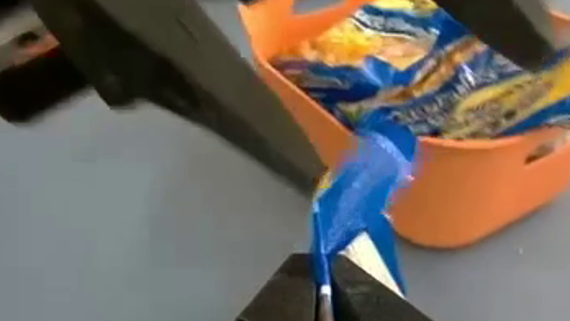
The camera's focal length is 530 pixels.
real distance the surface at 438,144 to the surface at 81,254 (millimetres) = 187
real distance the surface at 41,2 to the surface at 392,74 (millimetres) = 184
real distance the surface at 46,310 to the surface at 210,185 (millimetres) = 113
the surface at 81,254 compared to the surface at 69,51, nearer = surface at 69,51
the surface at 41,2 z-depth (millimetres) = 117
